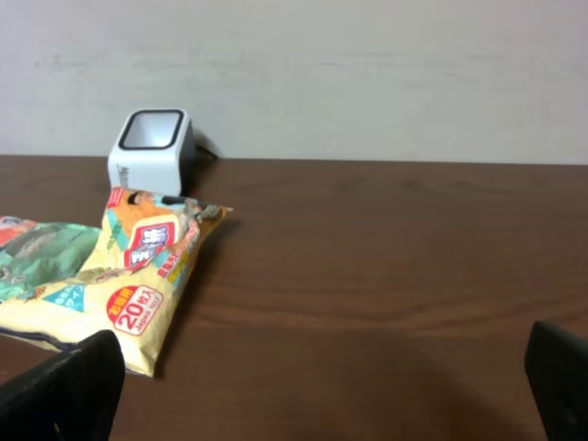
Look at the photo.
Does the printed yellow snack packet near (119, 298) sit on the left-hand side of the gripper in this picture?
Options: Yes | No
Yes

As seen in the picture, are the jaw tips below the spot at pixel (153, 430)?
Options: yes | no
no

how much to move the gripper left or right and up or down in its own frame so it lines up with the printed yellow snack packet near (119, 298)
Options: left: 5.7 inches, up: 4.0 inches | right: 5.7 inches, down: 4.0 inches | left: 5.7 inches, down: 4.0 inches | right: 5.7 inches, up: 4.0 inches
left: 5.7 inches, down: 4.0 inches

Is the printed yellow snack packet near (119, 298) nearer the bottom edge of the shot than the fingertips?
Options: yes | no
no

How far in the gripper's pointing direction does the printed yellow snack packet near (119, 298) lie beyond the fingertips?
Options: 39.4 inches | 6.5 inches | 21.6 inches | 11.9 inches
6.5 inches

